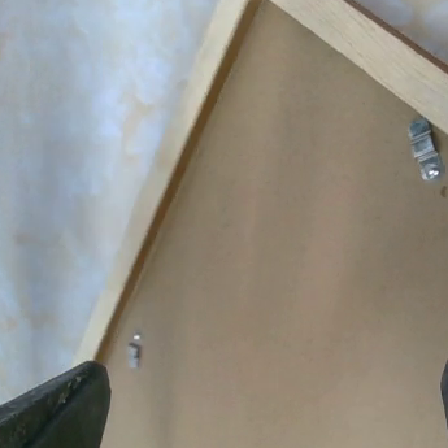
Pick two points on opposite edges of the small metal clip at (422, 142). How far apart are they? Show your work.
Physical size ≈ 2.3 cm
Edges: (415, 120), (434, 179)
Size in the image = √((434 − 415)² + (179 − 120)²) = 62 px
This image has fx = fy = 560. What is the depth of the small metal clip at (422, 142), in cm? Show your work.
Depth = focal length × physical size / size in the image = 560 × 2.3 / 62 = 20.8 cm
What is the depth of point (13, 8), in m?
0.362
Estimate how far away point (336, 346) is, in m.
0.243
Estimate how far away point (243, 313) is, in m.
0.275
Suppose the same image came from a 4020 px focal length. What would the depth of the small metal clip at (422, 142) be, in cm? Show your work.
Depth = focal length × physical size / size in the image = 4020 × 2.3 / 62 = 149.1 cm
